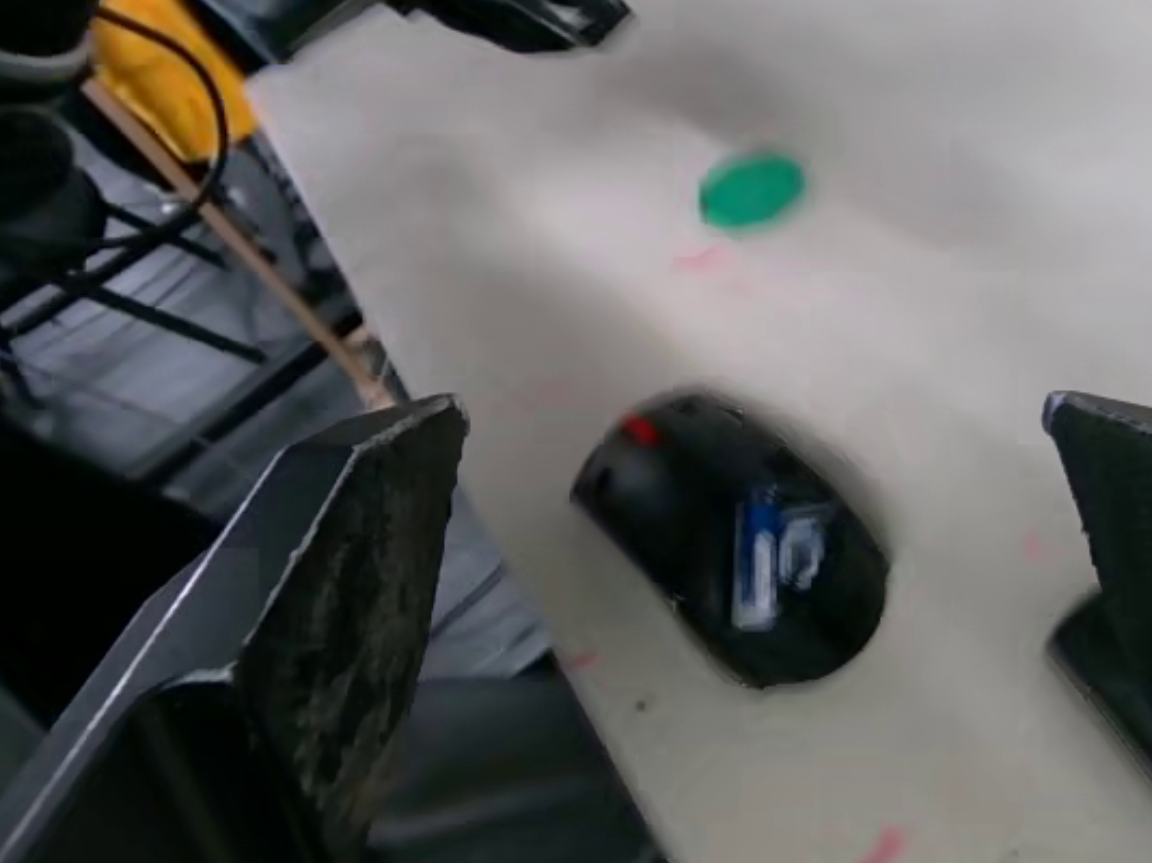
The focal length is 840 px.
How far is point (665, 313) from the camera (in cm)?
31.9
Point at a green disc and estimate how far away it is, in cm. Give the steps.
Location: (751, 188)
Edges: (700, 204), (804, 175)
Size in pixels = √((804 − 700)² + (204 − 175)²) = 108 px
Physical size ≈ 4.4 cm
Distance = focal length × physical size / size in pixels = 840 × 4.4 / 108 = 34.2 cm
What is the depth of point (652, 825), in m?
0.213
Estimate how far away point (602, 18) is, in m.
0.200
